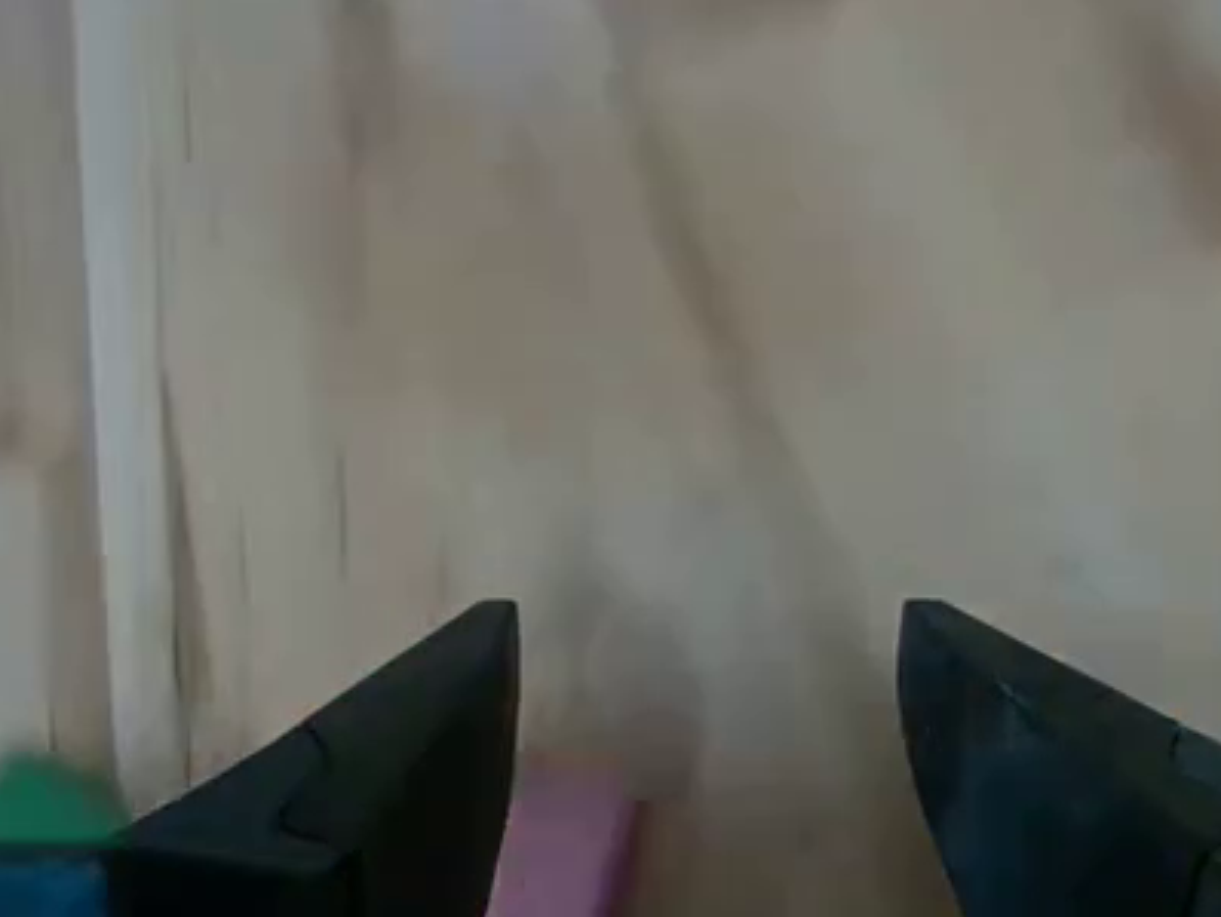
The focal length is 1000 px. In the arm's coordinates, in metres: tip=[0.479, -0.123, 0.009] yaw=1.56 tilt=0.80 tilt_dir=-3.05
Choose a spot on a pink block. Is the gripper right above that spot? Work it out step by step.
Pink block: pixel (572, 817)
Spot straight below the gripper: (723, 685)
Error right in the picture: about -0.018 m
Error up in the picture: about -0.016 m
Picture right, in the arm's axes = (cos(yaw), sin(yaw)) = (cos(1.56), sin(1.56)) = (0.011, 1.000)
Picture up, in the arm's axes = (-sin(yaw), cos(yaw)) = (-1.000, 0.011)
Move = error right * picture right + error up * picture up = -0.018 * (0.011, 1.000) + (-0.016) * (-1.000, 0.011) = (0.016, -0.018) m
New position = tip + move = (0.479, -0.123) + (0.016, -0.018) = (0.495, -0.141) m
Distance to move = sqrt(0.016^2 + (-0.018)^2) = 0.024 m
Lined up (within 0.02 m)? 0.024 >= 0.02, so no
